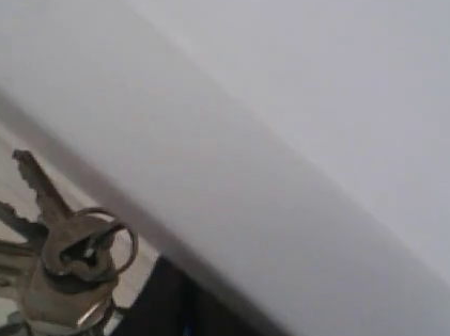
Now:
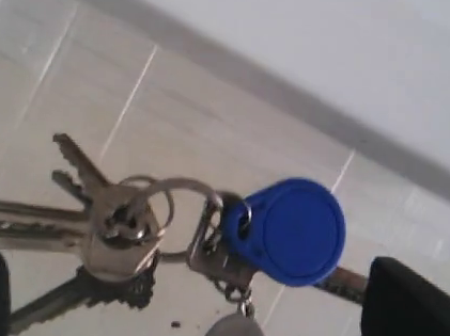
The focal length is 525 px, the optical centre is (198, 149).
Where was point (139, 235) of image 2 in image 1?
moved
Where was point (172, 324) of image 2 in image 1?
out of view
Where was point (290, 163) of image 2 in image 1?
hidden
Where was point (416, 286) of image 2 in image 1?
on the gripper
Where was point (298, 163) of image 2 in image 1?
hidden
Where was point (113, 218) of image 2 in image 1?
moved
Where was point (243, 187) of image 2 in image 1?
hidden
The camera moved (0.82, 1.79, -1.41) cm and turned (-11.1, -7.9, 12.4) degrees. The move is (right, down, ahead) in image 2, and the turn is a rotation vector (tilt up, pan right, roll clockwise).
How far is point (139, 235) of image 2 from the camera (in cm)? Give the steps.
In image 1: it moved, so can't triangulate
Depth ≈ 14.8 cm
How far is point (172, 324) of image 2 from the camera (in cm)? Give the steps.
In image 1: out of view, so can't triangulate
Depth ≈ 30.3 cm
